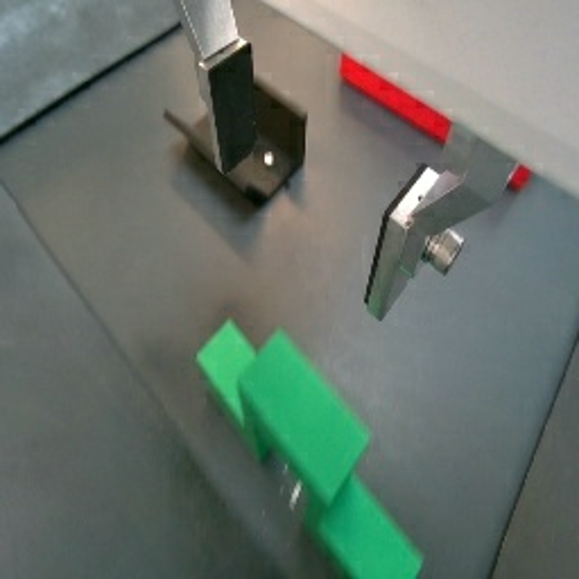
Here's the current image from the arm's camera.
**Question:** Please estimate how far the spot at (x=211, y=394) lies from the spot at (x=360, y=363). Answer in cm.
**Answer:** 12.0 centimeters

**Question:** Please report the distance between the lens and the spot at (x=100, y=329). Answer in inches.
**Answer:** 11.2 inches

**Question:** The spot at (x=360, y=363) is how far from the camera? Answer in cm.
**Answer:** 28.6 centimeters

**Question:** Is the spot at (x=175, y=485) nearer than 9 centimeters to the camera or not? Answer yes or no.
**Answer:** no

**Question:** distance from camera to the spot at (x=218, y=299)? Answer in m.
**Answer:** 0.312 meters

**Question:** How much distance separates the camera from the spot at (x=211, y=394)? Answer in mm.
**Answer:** 275 millimeters

